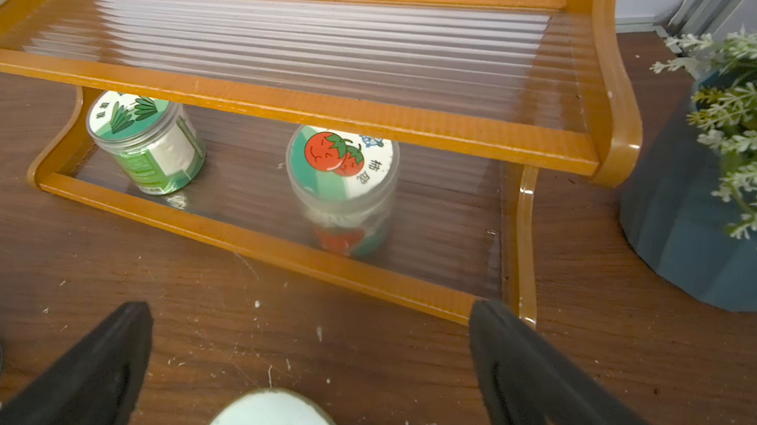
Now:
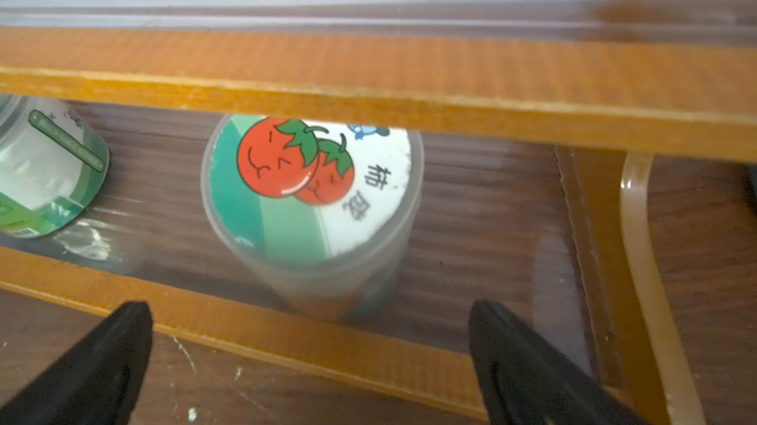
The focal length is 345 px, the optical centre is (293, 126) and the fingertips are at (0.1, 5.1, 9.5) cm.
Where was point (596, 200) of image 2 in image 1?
[509, 205]
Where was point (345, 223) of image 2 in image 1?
[357, 185]
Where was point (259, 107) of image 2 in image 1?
[327, 126]
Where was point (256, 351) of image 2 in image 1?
[299, 265]
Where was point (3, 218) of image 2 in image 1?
[150, 178]
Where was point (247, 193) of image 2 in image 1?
[310, 168]
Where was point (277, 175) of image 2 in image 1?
[325, 161]
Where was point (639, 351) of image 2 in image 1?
[515, 280]
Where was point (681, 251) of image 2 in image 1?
[568, 242]
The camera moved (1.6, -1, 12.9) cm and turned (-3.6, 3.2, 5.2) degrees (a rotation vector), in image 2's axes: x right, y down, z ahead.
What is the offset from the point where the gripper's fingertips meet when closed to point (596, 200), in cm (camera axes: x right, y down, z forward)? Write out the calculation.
Same point in image 1: (509, 205)
Lens distortion: small
With the camera's turn undone = (509, 205) rotated by (3.6, -3.2, -5.2) degrees = (486, 162)
Disparity in x = 486 - 596 = -110 px
Pixels from centre = 486 - 293 = 193 px
Depth = (focal length · move right - pixels from centre · move ahead) / disparity = (345 · 1.6 - 193 · 12.9) / (-110) = (552 - 2489.7) / (-110) = -1937.7 / (-110) = 17.6 cm
Right of the camera ≈ 15.5 cm
Down from the camera ≈ 3.6 cm
Offset = (right, down, depth) - fingertips = (15.5, 3.6, 17.6) - (0.1, 5.1, 9.5) = (15.4, -1.5, 8.1) cm
Between the fingers? no
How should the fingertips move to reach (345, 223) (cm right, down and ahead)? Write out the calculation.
Same point in image 1: (357, 185)
Lens distortion: small
With the camera's turn undone = (357, 185) rotated by (3.6, -3.2, -5.2) degrees = (341, 157)
Disparity in y = 157 - 223 = -66 px
Pixels from centre = 157 - 126 = 31 px
Depth = (focal length · move down - pixels from centre · move ahead) / disparity = (345 · (-1) - 31 · 12.9) / (-66) = (-345 - 399.9) / (-66) = -744.9 / (-66) = 11.3 cm
Right of the camera ≈ 1.7 cm
Down from the camera ≈ 3.0 cm
Offset = (right, down, depth) - fingertips = (1.7, 3.0, 11.3) - (0.1, 5.1, 9.5) = (1.6, -2.1, 1.8) cm
Between the fingers? no
